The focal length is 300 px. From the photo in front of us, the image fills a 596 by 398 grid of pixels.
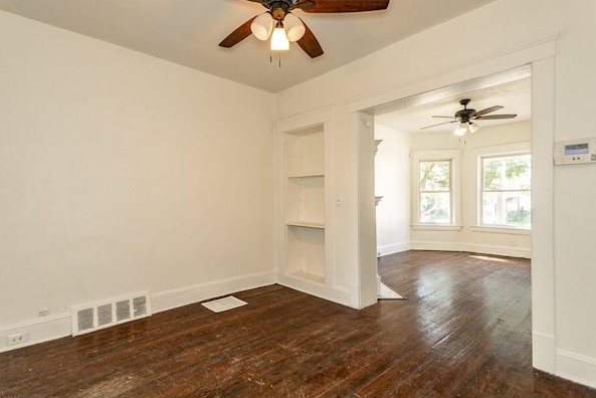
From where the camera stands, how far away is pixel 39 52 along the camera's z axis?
2.58 meters

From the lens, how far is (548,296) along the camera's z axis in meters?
2.15

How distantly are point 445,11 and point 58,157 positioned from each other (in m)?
3.64

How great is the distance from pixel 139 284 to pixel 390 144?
5683mm

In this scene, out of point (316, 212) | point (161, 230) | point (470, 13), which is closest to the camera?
point (470, 13)

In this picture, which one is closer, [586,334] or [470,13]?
[586,334]

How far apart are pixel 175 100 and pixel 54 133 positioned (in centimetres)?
123

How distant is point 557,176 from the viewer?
212 cm

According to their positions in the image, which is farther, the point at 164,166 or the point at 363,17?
the point at 164,166

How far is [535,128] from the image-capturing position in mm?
2201

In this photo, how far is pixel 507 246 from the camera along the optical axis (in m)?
6.39

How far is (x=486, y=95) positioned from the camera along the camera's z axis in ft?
15.5

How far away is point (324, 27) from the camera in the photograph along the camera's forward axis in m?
2.71

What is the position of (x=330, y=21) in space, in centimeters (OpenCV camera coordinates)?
(28, -155, 262)

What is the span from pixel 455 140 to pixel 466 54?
505 centimetres

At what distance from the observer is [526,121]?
620cm

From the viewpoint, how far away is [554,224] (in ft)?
7.00

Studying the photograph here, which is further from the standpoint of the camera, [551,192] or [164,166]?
[164,166]

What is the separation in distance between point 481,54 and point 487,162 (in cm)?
516

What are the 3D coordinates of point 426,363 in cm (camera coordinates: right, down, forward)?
(96, 123, 225)

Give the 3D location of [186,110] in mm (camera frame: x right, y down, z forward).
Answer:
(-1332, -1059, 3507)

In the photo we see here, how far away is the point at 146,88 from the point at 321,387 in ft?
10.7

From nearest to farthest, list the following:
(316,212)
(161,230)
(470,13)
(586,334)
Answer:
(586,334) → (470,13) → (161,230) → (316,212)
